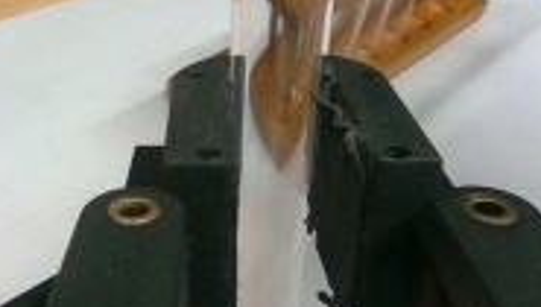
real distance the test tube at (282, 92) to the spot at (217, 10) (metres):
0.34
the test tube at (282, 92) distance from viewpoint (metres):
0.08
straight-line distance the spot at (390, 121) to the spot at (62, 206) (metres):
0.21
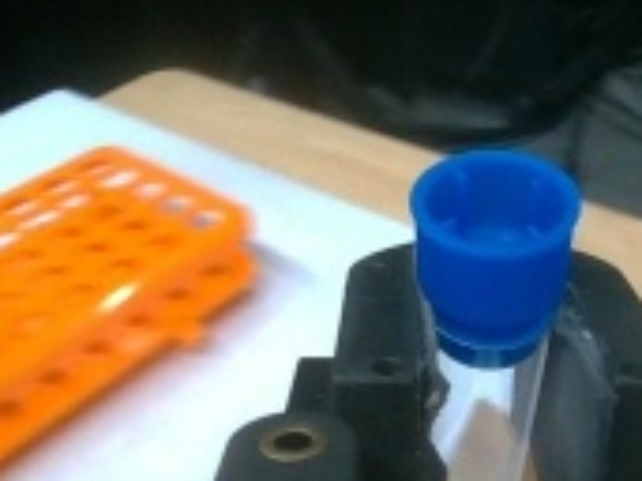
real distance the spot at (542, 434) to the blue cap at (497, 264) (metres):
0.03
the spot at (459, 264) distance from viewpoint (metres):
0.07
straight-line distance the spot at (557, 460) to the spot at (459, 264) (metres):
0.03
